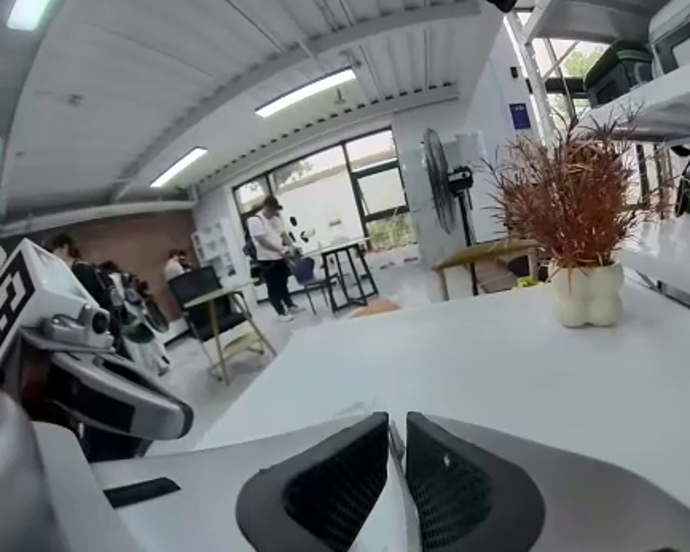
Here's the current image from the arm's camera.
Of point (257, 133) and point (572, 149), which is a longer way from the camera? Answer in JSON. Answer: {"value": "point (257, 133)"}
Looking at this photo, what's the depth of point (321, 350) in metres? Answer in JSON. Answer: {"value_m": 0.39}
From this vantage point, how far off is point (338, 228) in metres? Answer in JSON. Answer: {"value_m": 4.47}
which is deeper point (397, 291) or point (273, 173)
Answer in JSON. Answer: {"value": "point (273, 173)"}
Depth estimate for point (400, 281), please. Measure in metres. Answer in JSON. Answer: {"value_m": 3.30}
What's the spatial distance between point (257, 133) and point (572, 149) in metres? Answer in JSON. Answer: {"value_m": 4.53}
